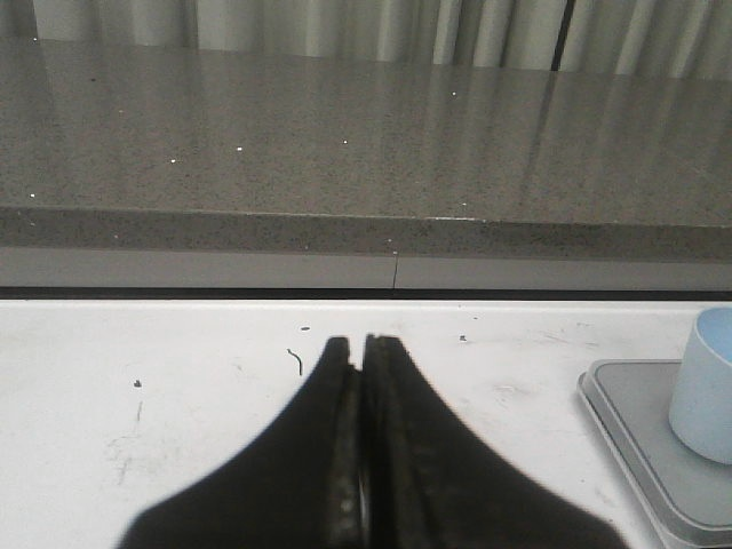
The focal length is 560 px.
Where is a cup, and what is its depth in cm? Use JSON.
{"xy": [700, 412], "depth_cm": 35.8}
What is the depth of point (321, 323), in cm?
52.6
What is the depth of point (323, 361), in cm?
11.0
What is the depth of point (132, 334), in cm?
49.3
